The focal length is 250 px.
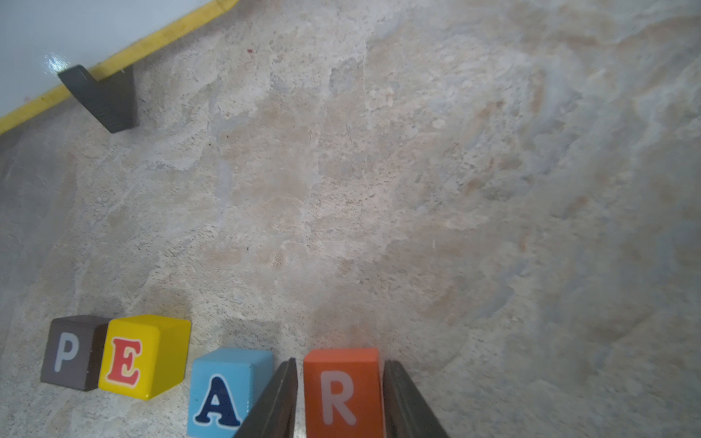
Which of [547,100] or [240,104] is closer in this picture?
[547,100]

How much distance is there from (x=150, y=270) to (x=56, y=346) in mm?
56

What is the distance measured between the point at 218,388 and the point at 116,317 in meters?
0.089

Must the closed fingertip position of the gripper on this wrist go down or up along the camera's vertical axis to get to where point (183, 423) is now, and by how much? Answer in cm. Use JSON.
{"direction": "down", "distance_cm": 4.1}

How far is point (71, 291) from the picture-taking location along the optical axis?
15.2 cm

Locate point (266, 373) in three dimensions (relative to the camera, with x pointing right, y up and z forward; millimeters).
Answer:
(-33, -60, 112)

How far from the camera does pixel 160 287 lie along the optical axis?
0.457ft

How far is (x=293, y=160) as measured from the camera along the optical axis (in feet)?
0.435

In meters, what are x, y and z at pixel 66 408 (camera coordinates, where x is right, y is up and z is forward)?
(-0.158, -0.095, 0.141)

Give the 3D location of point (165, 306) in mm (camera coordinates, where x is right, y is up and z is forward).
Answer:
(-96, -38, 137)

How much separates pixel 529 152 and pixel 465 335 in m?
0.080

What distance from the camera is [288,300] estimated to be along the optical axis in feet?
0.403

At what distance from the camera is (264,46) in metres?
0.146

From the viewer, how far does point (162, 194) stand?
0.483ft

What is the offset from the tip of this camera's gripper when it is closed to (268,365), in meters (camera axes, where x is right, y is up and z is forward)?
(-0.033, -0.007, 0.019)

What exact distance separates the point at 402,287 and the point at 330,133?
8.2cm

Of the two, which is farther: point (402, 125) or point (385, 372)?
point (402, 125)

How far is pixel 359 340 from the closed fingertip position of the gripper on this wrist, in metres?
0.020

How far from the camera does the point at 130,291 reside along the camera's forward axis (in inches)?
5.64

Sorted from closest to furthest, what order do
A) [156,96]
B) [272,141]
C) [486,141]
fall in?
[486,141], [272,141], [156,96]

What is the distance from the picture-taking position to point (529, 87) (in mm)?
112

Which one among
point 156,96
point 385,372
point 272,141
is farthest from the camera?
point 156,96

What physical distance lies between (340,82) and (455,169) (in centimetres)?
7.5

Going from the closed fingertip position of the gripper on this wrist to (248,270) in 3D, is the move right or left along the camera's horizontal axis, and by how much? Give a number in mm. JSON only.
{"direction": "left", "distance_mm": 49}

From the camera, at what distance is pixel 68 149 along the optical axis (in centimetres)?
16.8

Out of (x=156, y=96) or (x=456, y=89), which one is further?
(x=156, y=96)
